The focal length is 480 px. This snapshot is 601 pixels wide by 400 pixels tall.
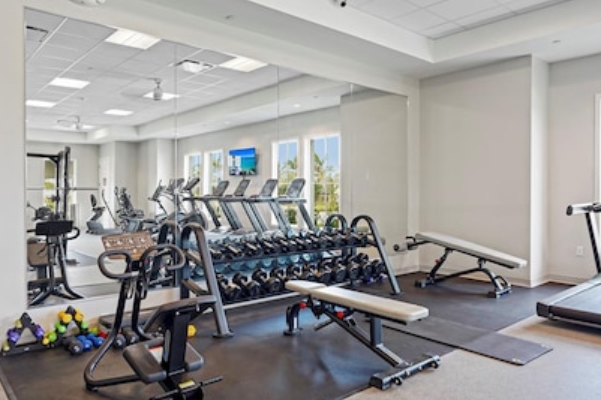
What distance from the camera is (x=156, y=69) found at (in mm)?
5564

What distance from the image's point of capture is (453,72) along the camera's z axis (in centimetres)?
731

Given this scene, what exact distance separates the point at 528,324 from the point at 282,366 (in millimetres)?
2585

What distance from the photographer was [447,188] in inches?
290

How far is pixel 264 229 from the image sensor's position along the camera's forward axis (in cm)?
663

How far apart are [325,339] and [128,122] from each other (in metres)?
3.39

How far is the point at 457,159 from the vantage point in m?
7.23

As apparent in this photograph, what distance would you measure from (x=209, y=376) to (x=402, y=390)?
128cm

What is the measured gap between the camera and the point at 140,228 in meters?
4.91

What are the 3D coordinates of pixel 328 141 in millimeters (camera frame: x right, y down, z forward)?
(430, -908, 7509)

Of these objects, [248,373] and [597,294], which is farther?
[597,294]

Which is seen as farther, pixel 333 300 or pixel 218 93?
pixel 218 93

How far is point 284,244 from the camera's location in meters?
5.53

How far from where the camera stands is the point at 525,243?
255 inches

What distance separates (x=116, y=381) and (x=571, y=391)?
113 inches

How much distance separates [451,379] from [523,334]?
56.8 inches

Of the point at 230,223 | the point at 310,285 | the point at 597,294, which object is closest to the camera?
the point at 310,285

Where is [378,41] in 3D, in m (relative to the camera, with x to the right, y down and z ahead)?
(0.95, -1.96, 6.00)

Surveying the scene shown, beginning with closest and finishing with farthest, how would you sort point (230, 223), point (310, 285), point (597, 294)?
point (310, 285) → point (597, 294) → point (230, 223)

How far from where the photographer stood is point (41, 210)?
4.06m

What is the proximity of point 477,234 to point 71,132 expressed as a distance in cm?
549

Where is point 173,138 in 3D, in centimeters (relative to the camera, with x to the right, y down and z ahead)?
(-150, -72, 552)

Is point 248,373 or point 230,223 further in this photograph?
point 230,223
